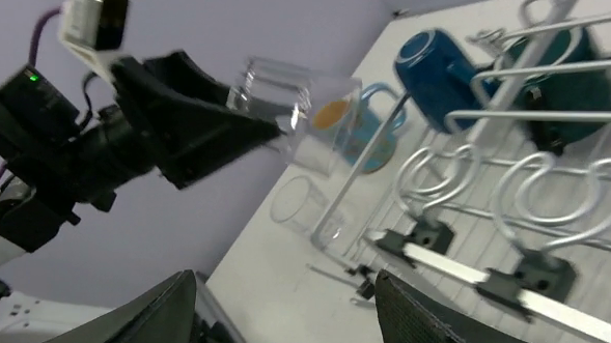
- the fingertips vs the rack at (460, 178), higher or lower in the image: lower
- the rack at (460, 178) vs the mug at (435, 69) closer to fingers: rack
